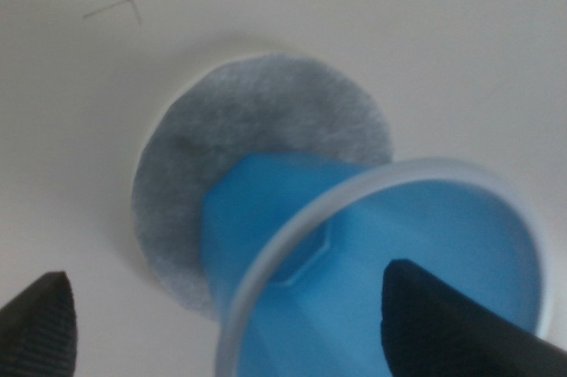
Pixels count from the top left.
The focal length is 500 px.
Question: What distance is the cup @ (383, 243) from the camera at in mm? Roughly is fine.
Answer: 194mm or so.

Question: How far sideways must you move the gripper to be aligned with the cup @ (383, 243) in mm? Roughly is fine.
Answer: My estimate is 60mm to the right.

